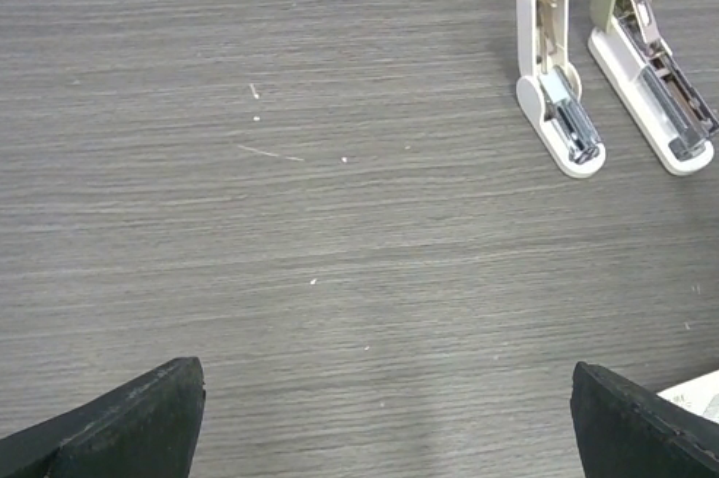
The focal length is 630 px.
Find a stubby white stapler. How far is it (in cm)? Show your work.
Pixel: (549, 83)
Endpoints: (517, 81), (574, 68)
Size in the image = sqrt((574 - 517)**2 + (81 - 68)**2) = 58 px
True size ~ 3.2 cm
Depth = focal length * true size / size in the image = 630 * 3.2 / 58 = 34.8 cm
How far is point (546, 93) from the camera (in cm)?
34.7
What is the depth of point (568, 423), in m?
0.324
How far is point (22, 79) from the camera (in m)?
0.354
